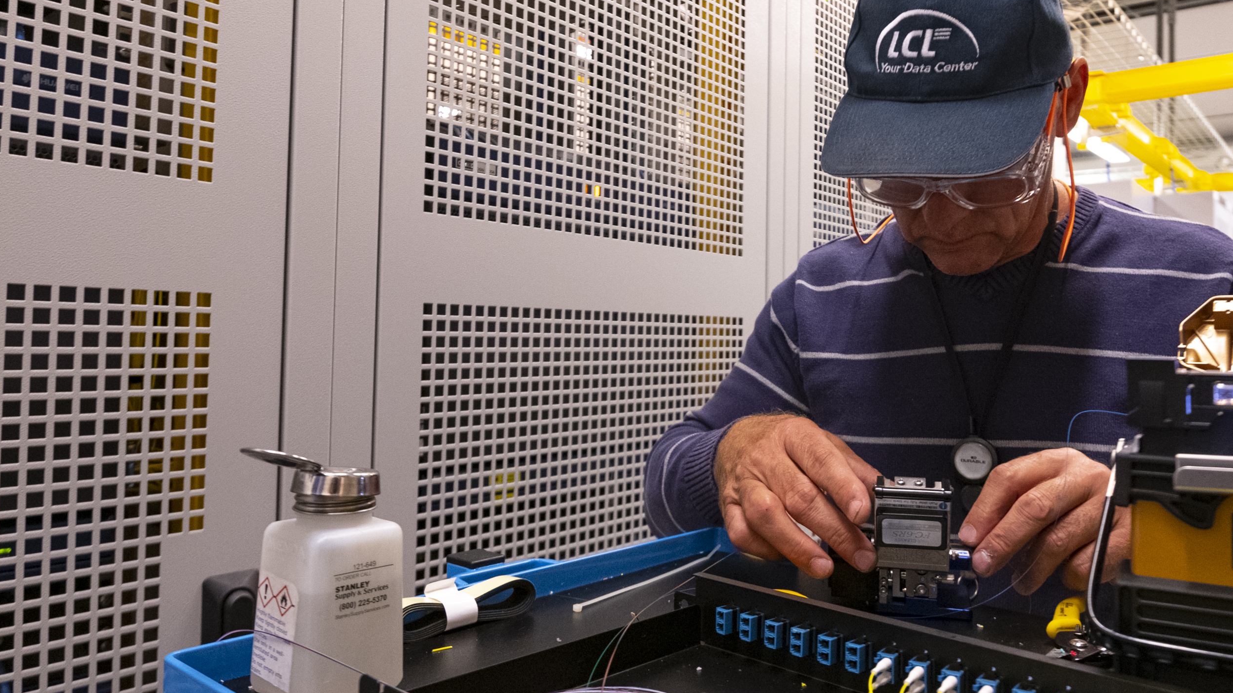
### Can you tell how far the navy baseball cap near 949,58 is from the camera? A rough figure will do.
around 0.81 m

### Taking 0.39 m as the threshold, is the black lanyard near 1008,336 beyond it from the camera? Answer yes or no.
yes

### What's the depth to the bottle cap near 323,482? A rough figure will do.
around 0.59 m

### distance from camera to the safety glasses near 971,188? A rough figure will do.
around 0.84 m

### Work out how far the white plastic bottle near 327,589 is from the bottle cap near 323,482. A rough figure will do.
around 0.06 m

### Camera-to-white plastic bottle near 327,589 range? A rough figure will do.
around 0.58 m

### Depth reading at the spot at 16,208? A rough figure will do.
around 0.66 m

